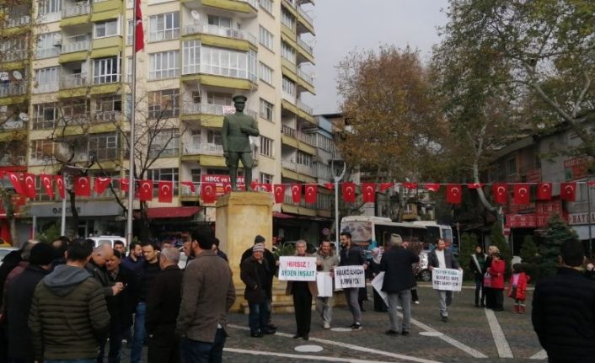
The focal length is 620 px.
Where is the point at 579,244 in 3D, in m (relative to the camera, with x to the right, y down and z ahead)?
(2.37, 0.53, 5.20)

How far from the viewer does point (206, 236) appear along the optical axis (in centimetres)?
579

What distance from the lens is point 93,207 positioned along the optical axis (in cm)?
4416

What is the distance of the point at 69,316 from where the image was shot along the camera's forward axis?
479 cm

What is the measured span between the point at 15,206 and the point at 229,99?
16.1 m

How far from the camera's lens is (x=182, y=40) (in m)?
43.6

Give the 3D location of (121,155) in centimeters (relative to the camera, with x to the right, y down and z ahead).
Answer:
(-1178, -175, 4134)

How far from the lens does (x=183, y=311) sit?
18.0 ft

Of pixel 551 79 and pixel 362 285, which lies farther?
pixel 551 79

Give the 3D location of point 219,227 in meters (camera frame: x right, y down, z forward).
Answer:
(-1.98, 1.18, 15.66)

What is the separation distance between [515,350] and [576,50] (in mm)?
15124

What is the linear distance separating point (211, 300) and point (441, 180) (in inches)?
1635

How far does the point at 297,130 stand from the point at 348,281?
43.8m

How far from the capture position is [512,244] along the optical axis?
149 ft

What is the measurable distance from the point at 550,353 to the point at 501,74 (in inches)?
800

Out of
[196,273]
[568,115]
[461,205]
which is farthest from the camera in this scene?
[461,205]

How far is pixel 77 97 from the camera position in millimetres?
40281

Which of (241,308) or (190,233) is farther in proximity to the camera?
(241,308)

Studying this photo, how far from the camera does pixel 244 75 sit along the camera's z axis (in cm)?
4459

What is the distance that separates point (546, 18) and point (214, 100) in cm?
2727

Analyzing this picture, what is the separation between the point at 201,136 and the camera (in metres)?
43.2

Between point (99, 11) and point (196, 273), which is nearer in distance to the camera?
point (196, 273)

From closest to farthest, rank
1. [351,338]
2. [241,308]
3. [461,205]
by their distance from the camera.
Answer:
[351,338] → [241,308] → [461,205]
